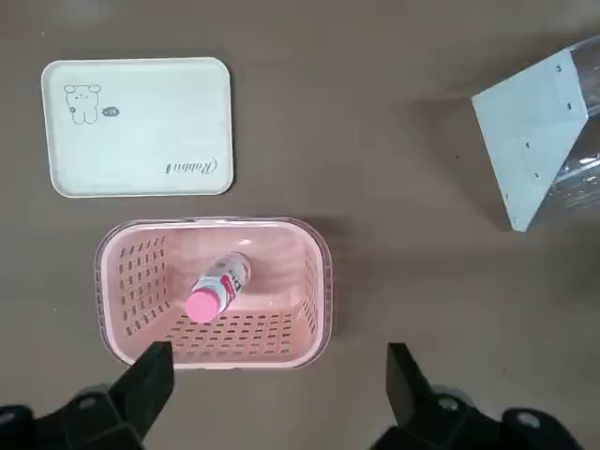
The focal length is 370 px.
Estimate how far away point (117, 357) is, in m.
0.472
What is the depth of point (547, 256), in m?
0.629
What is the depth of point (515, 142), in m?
0.526
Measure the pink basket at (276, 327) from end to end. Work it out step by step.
Actual size: about 29.9 cm
Endpoints: (97, 294), (332, 292)
Apparent size = sqrt((332 - 97)^2 + (294 - 292)^2) = 235 px
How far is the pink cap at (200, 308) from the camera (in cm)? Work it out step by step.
Actual size: about 4.2 cm
Endpoints: (191, 318), (216, 293)
Apparent size = sqrt((216 - 191)^2 + (318 - 293)^2) = 35 px
Depth = focal length * actual size / apparent size = 370 * 4.2 / 35 = 44.4 cm
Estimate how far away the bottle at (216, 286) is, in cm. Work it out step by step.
Actual size: about 5.2 cm
Endpoints: (202, 274), (232, 300)
Apparent size = sqrt((232 - 202)^2 + (300 - 274)^2) = 40 px
Depth = focal length * actual size / apparent size = 370 * 5.2 / 40 = 48.1 cm
